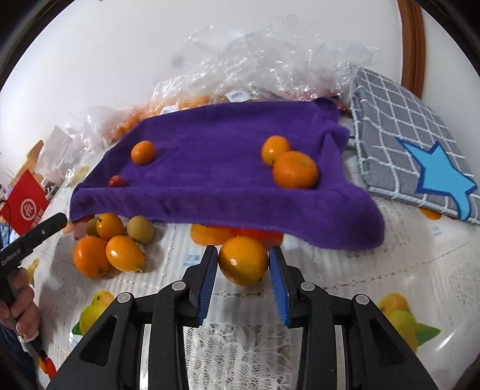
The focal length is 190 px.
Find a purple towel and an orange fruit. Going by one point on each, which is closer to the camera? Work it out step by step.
Purple towel: pixel (210, 168), depth: about 21.3 cm
Orange fruit: pixel (243, 259), depth: about 9.8 cm
Depths: 9.8 < 21.3
Closer to the camera: orange fruit
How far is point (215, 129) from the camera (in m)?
0.28
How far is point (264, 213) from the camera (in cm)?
13.9
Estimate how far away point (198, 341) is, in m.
0.10
